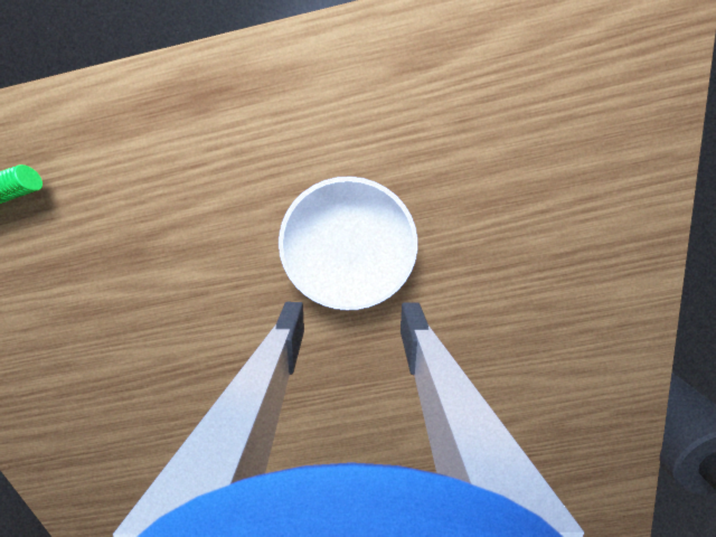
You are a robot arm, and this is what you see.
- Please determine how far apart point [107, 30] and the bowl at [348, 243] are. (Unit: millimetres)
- 1111 millimetres.
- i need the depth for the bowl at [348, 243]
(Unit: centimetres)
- 28.7 centimetres.
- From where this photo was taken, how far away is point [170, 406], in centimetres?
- 34.9 centimetres.
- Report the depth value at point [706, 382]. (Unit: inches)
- 53.3 inches.
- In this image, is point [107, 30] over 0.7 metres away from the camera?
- Yes.
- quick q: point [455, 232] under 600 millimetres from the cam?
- Yes.
